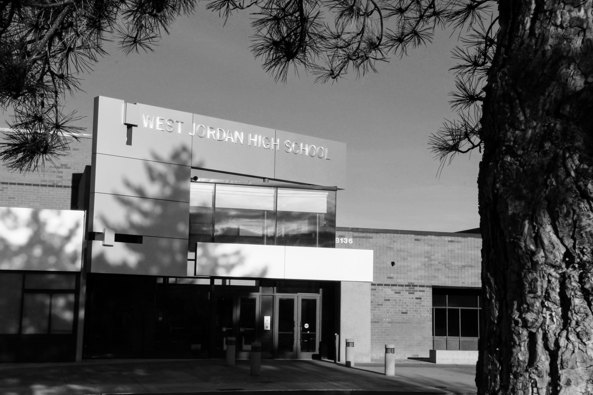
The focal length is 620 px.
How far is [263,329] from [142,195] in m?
6.61

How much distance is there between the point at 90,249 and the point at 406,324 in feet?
42.4

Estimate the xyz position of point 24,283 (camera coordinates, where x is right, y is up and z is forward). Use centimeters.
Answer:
(-857, -273, 1955)

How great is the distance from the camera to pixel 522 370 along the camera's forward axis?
2.44 meters

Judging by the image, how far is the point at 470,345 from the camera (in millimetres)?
27375

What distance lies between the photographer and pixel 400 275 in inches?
1009

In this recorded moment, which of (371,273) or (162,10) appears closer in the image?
(162,10)

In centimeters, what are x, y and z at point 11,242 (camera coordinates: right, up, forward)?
(-886, -139, 1927)

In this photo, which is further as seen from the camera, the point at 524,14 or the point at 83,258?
the point at 83,258

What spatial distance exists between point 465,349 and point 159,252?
14.4 meters

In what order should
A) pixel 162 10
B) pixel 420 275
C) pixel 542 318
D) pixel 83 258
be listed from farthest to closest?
1. pixel 420 275
2. pixel 83 258
3. pixel 162 10
4. pixel 542 318

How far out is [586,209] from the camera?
2.36 meters

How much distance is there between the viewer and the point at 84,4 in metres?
6.47

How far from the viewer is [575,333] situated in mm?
2332

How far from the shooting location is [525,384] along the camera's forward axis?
243 centimetres

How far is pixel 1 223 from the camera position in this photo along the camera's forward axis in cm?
1912

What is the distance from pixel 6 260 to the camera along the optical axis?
19188mm

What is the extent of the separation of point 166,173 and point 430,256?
461 inches

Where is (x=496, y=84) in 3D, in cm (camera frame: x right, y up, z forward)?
(88, 50, 273)

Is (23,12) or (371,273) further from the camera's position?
(371,273)

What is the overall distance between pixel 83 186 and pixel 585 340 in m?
22.7

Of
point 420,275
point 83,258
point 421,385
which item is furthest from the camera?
point 420,275

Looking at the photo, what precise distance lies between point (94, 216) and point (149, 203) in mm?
1943
